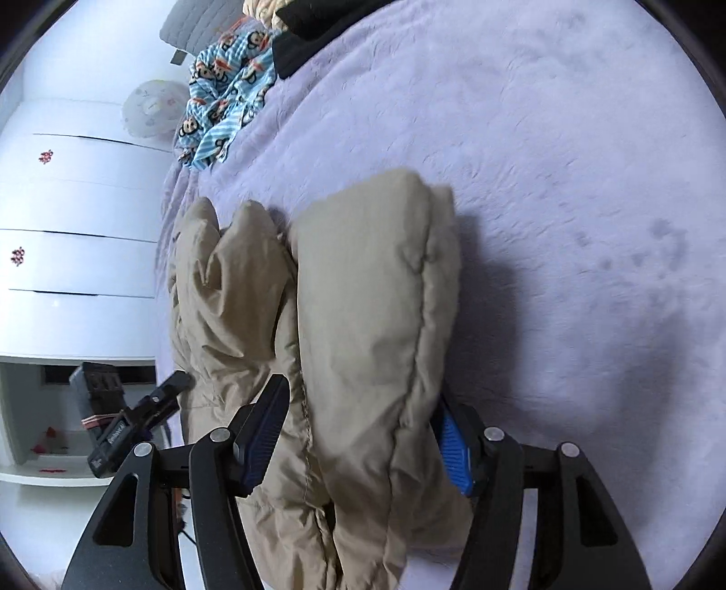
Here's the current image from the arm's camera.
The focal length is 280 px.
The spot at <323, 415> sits 4.3 inches from the camera.
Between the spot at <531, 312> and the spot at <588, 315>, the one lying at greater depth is the spot at <531, 312>.
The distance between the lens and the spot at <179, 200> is 27.7 inches.
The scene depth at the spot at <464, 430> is 3.1 inches.
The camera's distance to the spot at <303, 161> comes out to 10.2 inches.
